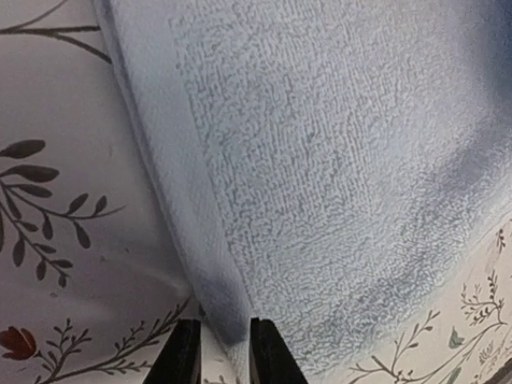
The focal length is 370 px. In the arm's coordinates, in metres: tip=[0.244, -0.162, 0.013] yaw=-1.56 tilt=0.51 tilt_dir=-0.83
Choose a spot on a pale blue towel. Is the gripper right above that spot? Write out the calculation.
Pale blue towel: pixel (333, 65)
Where the gripper would land: (215, 320)
Gap right in the picture ≈ 0.040 m
Gap up in the picture ≈ 0.076 m
Picture right, in the arm's axes = (cos(yaw), sin(yaw)) = (cos(-1.56), sin(-1.56)) = (0.011, -1.000)
Picture up, in the arm's axes = (-sin(yaw), cos(yaw)) = (1.000, 0.011)
Move = gap right × picture right + gap up × picture up = 0.040 × (0.011, -1.000) + 0.076 × (1.000, 0.011) = (0.076, -0.039) m
Target = tip + move = (0.244, -0.162) + (0.076, -0.039) = (0.320, -0.201) m
Distance to move = √(0.076² + (-0.039)²) = 0.085 m
Lined up (within 0.02 m)? 0.085 ≥ 0.02, so no
